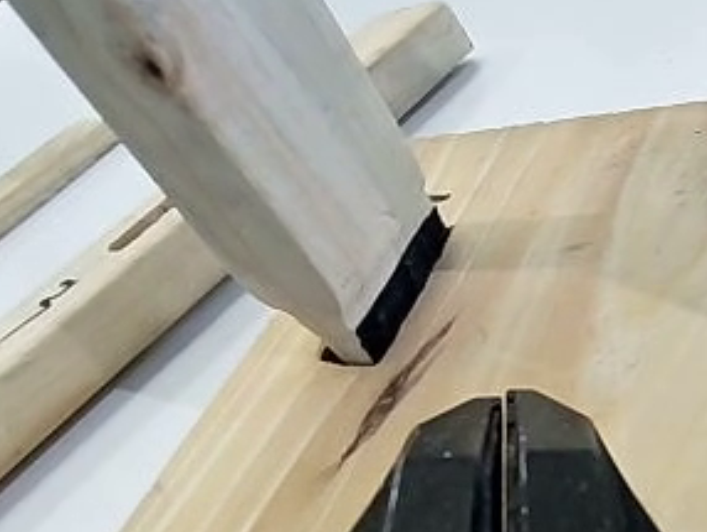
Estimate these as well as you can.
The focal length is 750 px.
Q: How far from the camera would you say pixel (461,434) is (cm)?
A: 7.8
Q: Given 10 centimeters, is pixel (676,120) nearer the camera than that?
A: nope
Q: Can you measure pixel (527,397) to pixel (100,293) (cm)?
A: 16.6
